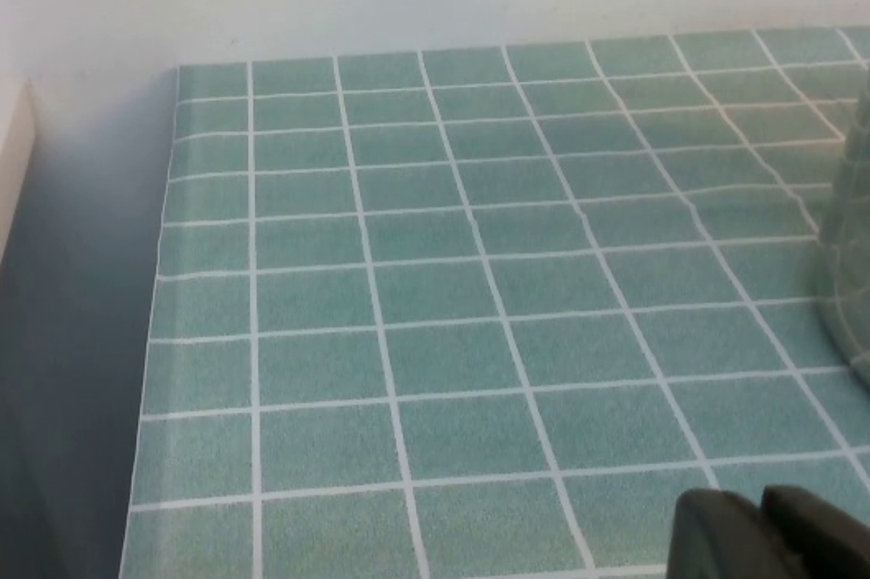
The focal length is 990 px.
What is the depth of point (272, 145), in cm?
51.2
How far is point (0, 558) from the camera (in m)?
0.79
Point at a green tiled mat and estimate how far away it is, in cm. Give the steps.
Location: (462, 331)
Endpoints: (149, 361), (838, 359)
Apparent span = √((838 − 149)² + (361 − 359)²) = 689 px
Actual span ≈ 26.1 cm
Distance from the camera = focal length × actual span / apparent span = 990 × 26.1 / 689 = 37.5 cm
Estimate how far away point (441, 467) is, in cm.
33.8
